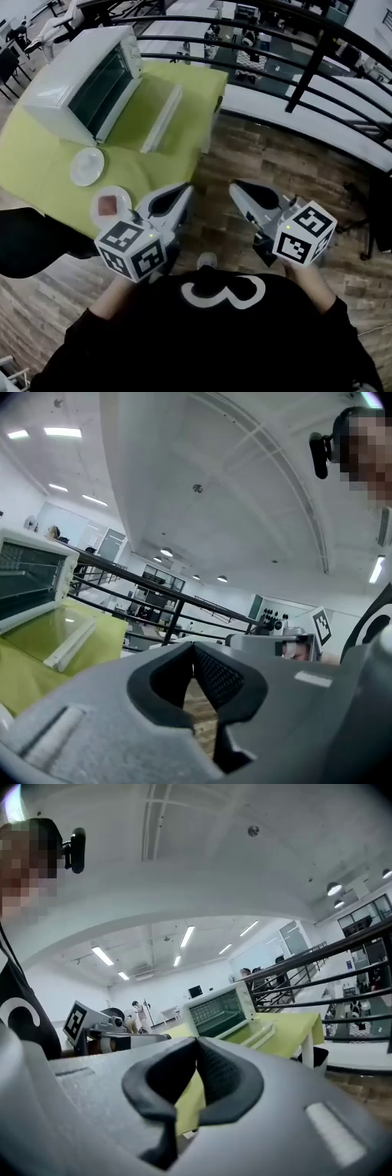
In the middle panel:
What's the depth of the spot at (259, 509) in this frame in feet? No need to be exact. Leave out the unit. 7
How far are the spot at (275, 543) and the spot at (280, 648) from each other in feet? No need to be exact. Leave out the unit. 12
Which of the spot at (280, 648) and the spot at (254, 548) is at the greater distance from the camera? spot at (254, 548)
